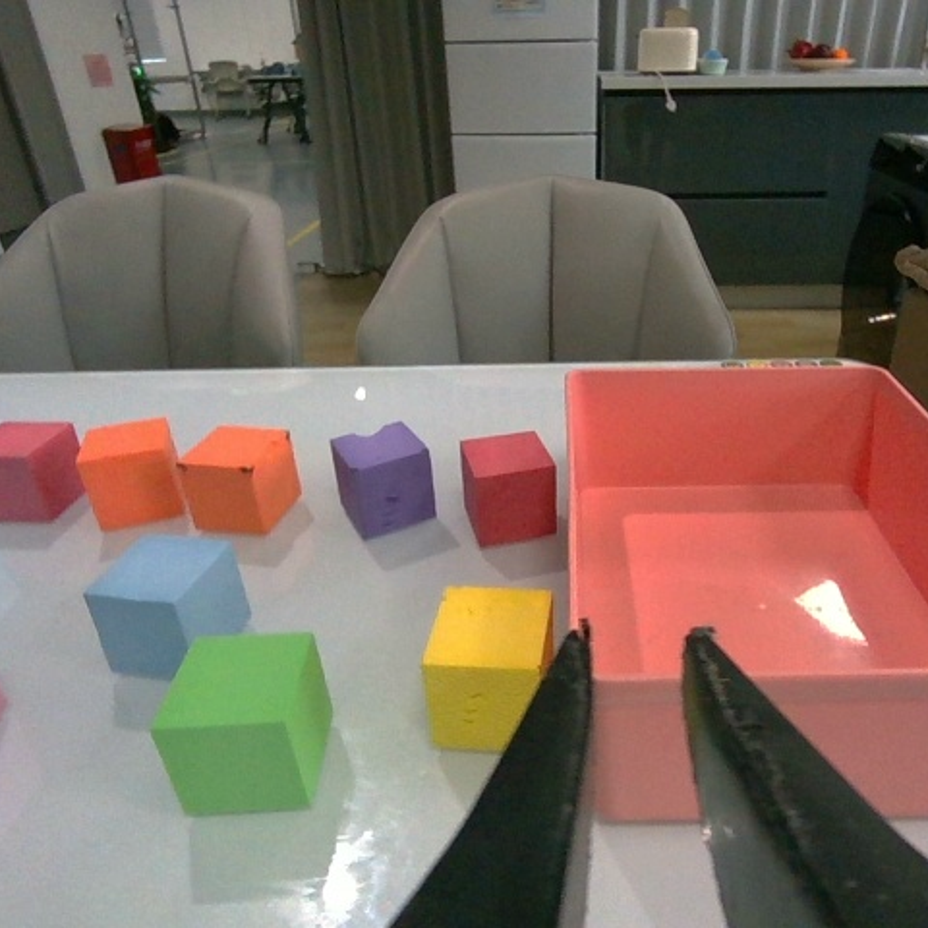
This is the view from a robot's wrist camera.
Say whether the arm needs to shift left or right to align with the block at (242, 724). Left.
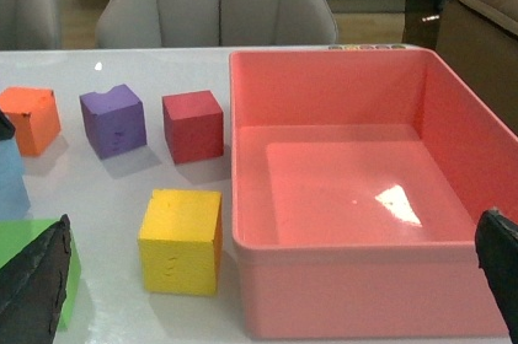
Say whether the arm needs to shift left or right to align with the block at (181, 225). Left.
